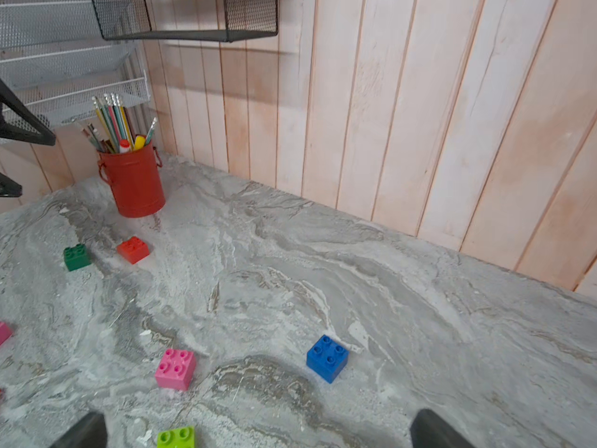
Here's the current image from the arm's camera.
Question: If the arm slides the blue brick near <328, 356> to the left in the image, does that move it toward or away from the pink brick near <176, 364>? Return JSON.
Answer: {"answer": "toward"}

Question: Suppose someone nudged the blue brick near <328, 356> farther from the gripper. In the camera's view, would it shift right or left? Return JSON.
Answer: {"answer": "right"}

